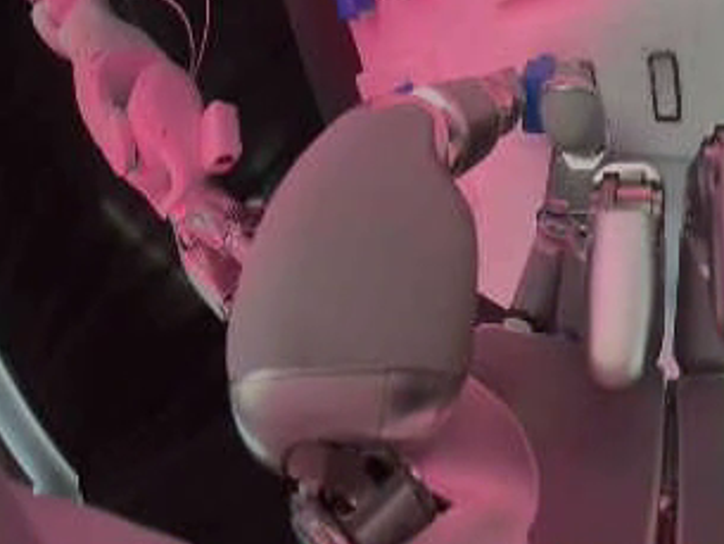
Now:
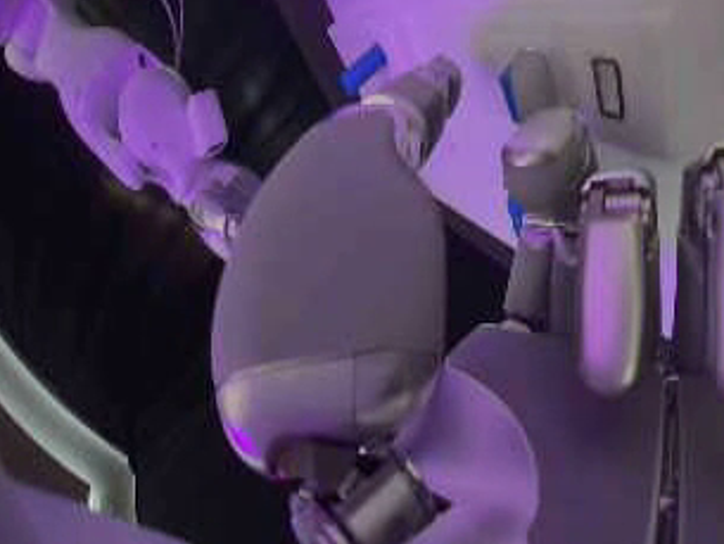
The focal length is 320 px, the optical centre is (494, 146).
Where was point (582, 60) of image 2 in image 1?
[639, 58]
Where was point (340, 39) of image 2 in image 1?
[369, 83]
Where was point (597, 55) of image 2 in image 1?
[654, 50]
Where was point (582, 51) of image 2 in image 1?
[639, 47]
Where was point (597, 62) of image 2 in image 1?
[653, 58]
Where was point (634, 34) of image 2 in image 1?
[688, 23]
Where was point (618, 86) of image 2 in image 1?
[675, 84]
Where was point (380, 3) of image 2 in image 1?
[418, 39]
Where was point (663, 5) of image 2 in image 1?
out of view
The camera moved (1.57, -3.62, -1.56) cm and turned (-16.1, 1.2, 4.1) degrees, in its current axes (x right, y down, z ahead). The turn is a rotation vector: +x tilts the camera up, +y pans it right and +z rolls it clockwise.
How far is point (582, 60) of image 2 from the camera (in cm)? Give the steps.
Match in image 1: (639, 58)
Lens distortion: too large to triangulate
Depth: about 12.4 cm
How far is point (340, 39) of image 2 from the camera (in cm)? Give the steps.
Match in image 1: (369, 83)
Lens distortion: too large to triangulate
Depth: about 30.2 cm
